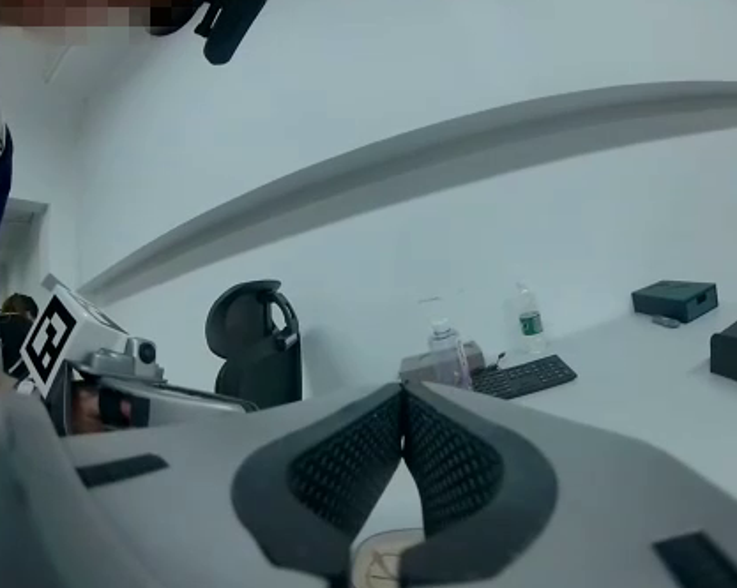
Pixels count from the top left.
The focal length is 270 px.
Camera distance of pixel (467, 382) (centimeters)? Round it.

I'd say 47 centimeters.

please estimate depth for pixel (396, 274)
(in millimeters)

857 millimeters from the camera.

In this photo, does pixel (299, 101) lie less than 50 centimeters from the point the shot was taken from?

no

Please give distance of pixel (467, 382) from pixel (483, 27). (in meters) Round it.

About 1.01 meters.

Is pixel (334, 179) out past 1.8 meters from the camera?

no

